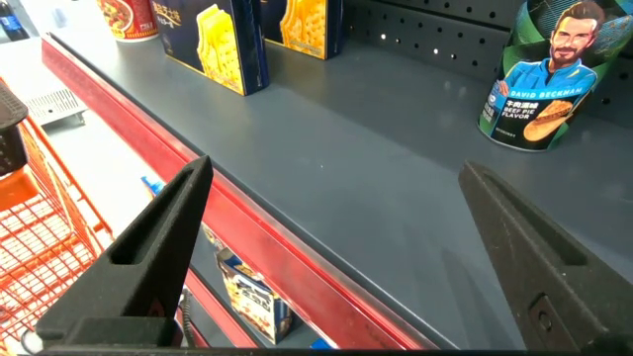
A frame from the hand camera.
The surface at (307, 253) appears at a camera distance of 188mm.
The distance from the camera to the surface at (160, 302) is 79mm.
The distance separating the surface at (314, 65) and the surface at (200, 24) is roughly 126mm.
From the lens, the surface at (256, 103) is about 313mm away.
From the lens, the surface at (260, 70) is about 328mm away.
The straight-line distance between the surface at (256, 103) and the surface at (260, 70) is 39mm.
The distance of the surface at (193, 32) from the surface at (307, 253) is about 283mm.
